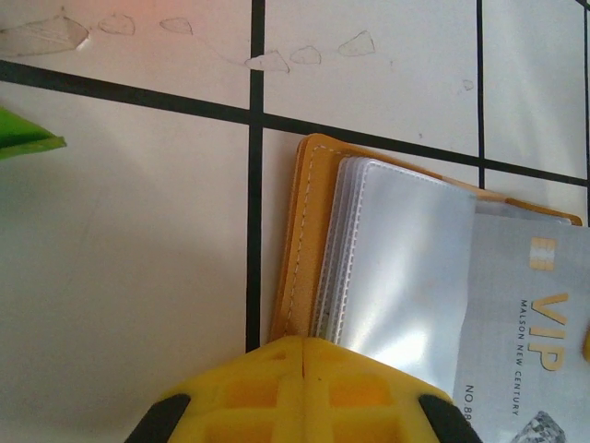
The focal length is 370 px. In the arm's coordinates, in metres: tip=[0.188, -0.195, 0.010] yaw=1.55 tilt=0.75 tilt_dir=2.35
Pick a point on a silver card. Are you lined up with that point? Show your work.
Silver card: at (530, 323)
Spot straight below the gripper: (288, 351)
Gap right in the image ~ 0.081 m
Gap up in the image ~ 0.003 m
Image right, in the arm's axes = (cos(yaw), sin(yaw)) = (cos(1.55), sin(1.55)) = (0.021, 1.000)
Image up, in the arm's axes = (-sin(yaw), cos(yaw)) = (-1.000, 0.021)
Move = gap right * image right + gap up * image up = 0.081 * (0.021, 1.000) + 0.003 * (-1.000, 0.021) = (-0.001, 0.081) m
Goal = tip + move = (0.188, -0.195) + (-0.001, 0.081) = (0.187, -0.114) m
Length of the move = sqrt((-0.001)**2 + 0.081**2) = 0.081 m
Lined up (within 0.02 m)? 0.081 >= 0.02, so no
